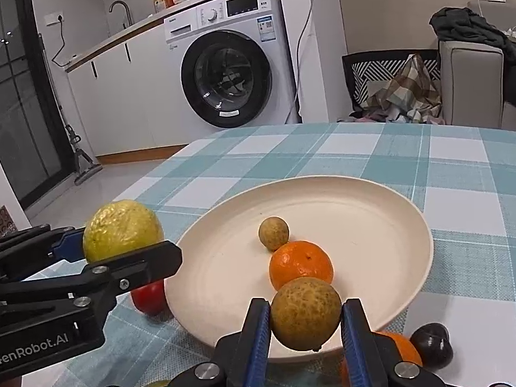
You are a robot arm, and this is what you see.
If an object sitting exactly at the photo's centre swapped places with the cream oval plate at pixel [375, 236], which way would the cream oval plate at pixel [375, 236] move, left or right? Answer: left
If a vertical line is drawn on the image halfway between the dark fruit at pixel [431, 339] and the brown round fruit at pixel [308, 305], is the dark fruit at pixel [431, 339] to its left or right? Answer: right
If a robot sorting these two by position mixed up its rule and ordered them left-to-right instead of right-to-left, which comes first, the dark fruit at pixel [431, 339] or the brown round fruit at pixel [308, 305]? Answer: the brown round fruit
